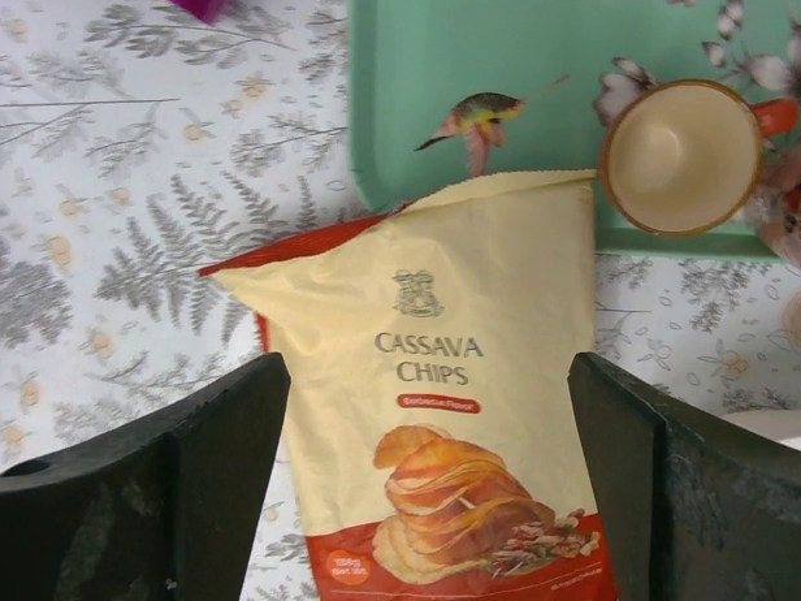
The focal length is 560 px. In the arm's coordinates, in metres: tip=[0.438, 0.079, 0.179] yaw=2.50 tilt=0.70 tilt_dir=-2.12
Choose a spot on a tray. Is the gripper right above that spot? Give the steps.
Tray: pixel (454, 35)
Spot straight below the gripper: (450, 286)
Offset right in the picture ≈ 0.001 m
Offset up in the picture ≈ 0.122 m
Picture right, in the arm's axes = (cos(yaw), sin(yaw)) = (cos(2.50), sin(2.50)) = (-0.801, 0.598)
Picture up, in the arm's axes = (-sin(yaw), cos(yaw)) = (-0.598, -0.801)
Move = offset right × picture right + offset up × picture up = 0.001 × (-0.801, 0.598) + 0.122 × (-0.598, -0.801) = (-0.074, -0.097) m
New position = tip + move = (0.438, 0.079) + (-0.074, -0.097) = (0.364, -0.018) m
Length of the move = √((-0.074)² + (-0.097)²) = 0.122 m
Lined up (within 0.02 m)? 0.122 ≥ 0.02, so no
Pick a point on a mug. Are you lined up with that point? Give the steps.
Mug: pixel (679, 165)
Spot straight below the gripper: (450, 286)
Offset right in the picture ≈ 0.100 m
Offset up in the picture ≈ 0.056 m
Picture right, in the arm's axes = (cos(yaw), sin(yaw)) = (cos(2.50), sin(2.50)) = (-0.801, 0.598)
Picture up, in the arm's axes = (-sin(yaw), cos(yaw)) = (-0.598, -0.801)
Move = offset right × picture right + offset up × picture up = 0.100 × (-0.801, 0.598) + 0.056 × (-0.598, -0.801) = (-0.114, 0.015) m
New position = tip + move = (0.438, 0.079) + (-0.114, 0.015) = (0.324, 0.094) m
Length of the move = √((-0.114)² + 0.015²) = 0.115 m
Lined up (within 0.02 m)? 0.115 ≥ 0.02, so no
